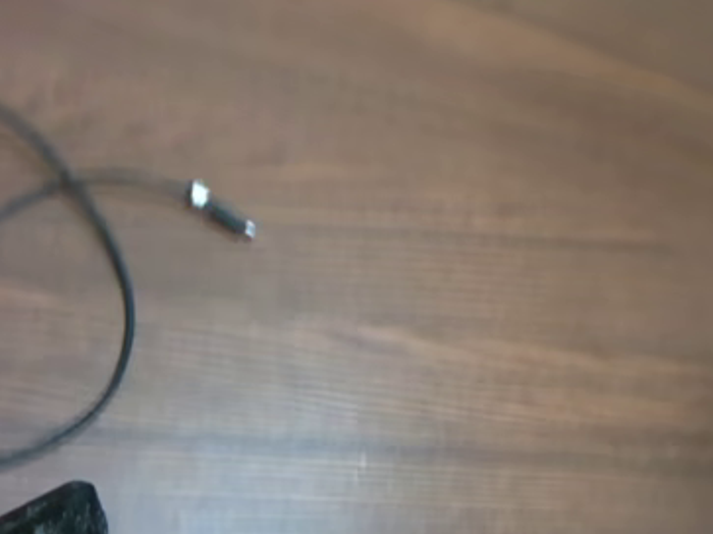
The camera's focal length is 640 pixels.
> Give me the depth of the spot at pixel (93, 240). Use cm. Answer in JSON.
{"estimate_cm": 36.1}
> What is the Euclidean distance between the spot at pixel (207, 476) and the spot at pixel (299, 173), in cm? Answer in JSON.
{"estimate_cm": 20.7}
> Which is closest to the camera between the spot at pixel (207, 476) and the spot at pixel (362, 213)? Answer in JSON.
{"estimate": "spot at pixel (207, 476)"}
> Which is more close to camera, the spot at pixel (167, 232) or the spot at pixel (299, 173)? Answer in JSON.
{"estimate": "spot at pixel (167, 232)"}
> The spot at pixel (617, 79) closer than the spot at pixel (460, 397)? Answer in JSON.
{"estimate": false}
